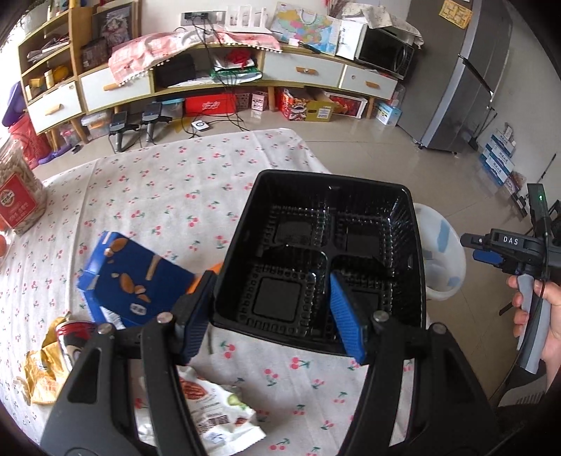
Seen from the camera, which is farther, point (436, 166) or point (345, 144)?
point (436, 166)

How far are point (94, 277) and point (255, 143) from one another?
312 mm

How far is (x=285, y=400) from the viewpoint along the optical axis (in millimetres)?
142

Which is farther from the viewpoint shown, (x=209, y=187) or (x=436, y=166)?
(x=436, y=166)

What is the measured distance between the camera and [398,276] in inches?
4.51

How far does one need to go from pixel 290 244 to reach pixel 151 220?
0.193 m

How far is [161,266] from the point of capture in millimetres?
183

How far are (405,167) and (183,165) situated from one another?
1176 mm

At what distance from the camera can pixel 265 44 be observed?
776 millimetres

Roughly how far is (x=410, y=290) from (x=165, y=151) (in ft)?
1.218

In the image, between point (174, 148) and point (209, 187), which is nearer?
point (209, 187)

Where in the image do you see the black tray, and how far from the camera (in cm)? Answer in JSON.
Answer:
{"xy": [316, 255], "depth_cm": 12.7}

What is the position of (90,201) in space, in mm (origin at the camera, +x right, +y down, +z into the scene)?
(-268, -28, 235)

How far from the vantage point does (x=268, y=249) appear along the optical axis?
137 mm

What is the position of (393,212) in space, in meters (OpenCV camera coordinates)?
(0.090, -0.006, 0.142)

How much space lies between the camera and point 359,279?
0.408ft

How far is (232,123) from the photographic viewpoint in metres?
1.007

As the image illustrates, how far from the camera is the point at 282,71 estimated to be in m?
0.919
